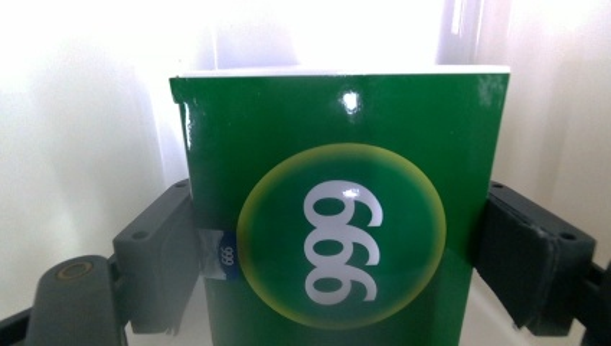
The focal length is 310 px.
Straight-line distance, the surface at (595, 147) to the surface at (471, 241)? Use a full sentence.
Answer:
The surface at (595, 147) and the surface at (471, 241) are 12cm apart.
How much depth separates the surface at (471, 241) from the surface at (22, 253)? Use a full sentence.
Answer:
The extra depth of the surface at (22, 253) over the surface at (471, 241) is 11cm.
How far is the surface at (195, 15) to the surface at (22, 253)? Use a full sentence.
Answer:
The surface at (22, 253) lies at a distance from the surface at (195, 15) of about 18cm.
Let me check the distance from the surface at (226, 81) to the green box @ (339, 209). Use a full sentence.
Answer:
The real-world distance between the surface at (226, 81) and the green box @ (339, 209) is approximately 4cm.
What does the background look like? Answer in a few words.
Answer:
Plain, bright whitish surfaces
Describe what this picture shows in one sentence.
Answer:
A glossy green box with a yellow-edged circle and large white digits turned sideways sits between the dark fingers of a gripper.
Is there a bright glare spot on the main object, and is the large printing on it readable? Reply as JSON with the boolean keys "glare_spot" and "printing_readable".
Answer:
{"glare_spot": true, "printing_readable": true}
